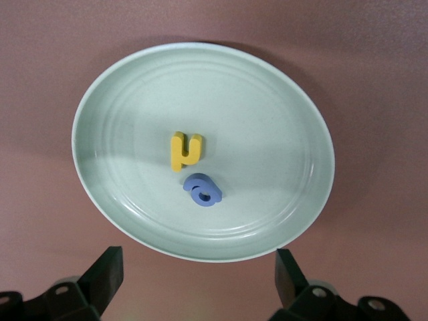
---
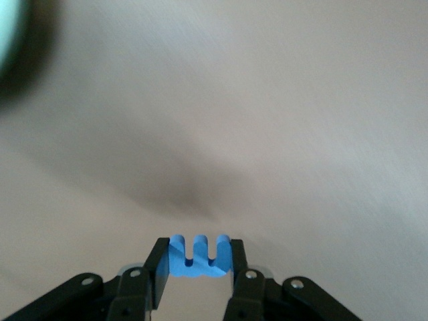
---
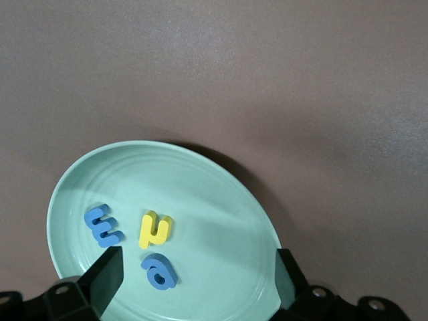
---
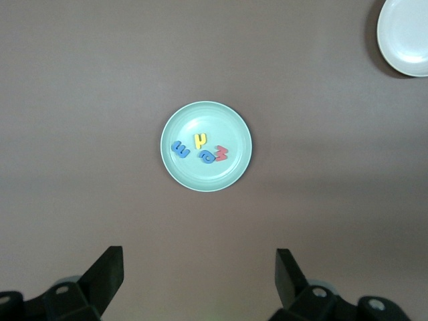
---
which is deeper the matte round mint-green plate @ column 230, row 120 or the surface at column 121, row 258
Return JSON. {"estimate": "matte round mint-green plate @ column 230, row 120"}
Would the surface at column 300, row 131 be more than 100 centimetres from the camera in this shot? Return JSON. {"estimate": false}
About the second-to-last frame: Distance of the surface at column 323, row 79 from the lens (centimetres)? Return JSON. {"estimate_cm": 16.8}
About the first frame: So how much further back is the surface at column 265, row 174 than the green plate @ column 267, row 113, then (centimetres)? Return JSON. {"estimate_cm": 3.0}
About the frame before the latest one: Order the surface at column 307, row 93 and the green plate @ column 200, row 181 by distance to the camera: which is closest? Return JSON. {"estimate": "surface at column 307, row 93"}
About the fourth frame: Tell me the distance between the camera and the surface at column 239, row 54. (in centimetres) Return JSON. {"estimate_cm": 55.7}
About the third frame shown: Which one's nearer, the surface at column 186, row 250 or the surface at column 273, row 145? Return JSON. {"estimate": "surface at column 273, row 145"}
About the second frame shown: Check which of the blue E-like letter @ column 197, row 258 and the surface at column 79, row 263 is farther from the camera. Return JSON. {"estimate": "surface at column 79, row 263"}
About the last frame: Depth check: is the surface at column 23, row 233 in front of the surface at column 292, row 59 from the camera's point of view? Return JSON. {"estimate": false}
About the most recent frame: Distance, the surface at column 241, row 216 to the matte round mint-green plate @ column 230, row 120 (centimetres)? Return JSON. {"estimate_cm": 23.1}
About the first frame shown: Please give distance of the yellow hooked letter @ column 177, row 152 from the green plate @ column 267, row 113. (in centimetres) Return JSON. {"estimate_cm": 7.5}
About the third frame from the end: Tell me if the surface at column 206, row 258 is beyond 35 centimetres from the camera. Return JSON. {"estimate": false}
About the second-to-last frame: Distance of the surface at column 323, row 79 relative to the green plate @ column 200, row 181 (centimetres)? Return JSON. {"estimate_cm": 11.1}
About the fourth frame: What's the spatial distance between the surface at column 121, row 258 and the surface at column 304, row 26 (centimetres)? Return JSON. {"estimate_cm": 57.8}
